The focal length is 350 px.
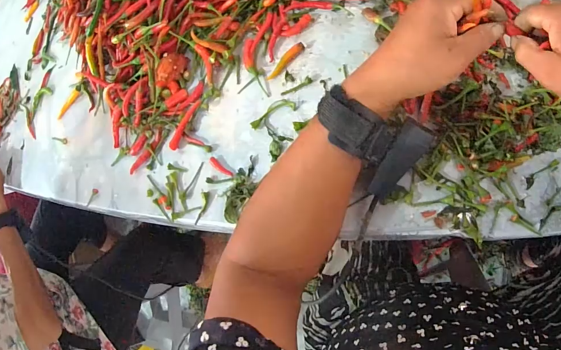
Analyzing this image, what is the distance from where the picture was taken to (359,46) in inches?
13.23

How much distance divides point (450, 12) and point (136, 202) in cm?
38.5

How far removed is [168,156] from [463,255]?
866 mm

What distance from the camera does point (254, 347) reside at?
22.6 cm

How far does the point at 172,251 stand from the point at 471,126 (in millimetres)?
704

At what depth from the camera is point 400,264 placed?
49.2 cm

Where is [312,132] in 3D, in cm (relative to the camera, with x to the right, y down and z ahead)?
(2.4, -3.2, 26.7)

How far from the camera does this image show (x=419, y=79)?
0.765ft

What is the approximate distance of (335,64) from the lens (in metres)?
0.34

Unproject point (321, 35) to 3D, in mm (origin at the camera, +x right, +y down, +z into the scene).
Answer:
(38, -146, 351)

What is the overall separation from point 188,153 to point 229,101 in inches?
2.86

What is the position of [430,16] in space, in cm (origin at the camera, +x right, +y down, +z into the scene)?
(10.2, -11.4, 21.6)

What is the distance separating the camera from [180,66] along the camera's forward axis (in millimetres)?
385

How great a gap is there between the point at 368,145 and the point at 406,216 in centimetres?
8.2

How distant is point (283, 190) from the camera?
0.28 meters

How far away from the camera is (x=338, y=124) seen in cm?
24.7

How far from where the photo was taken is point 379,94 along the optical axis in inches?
9.70
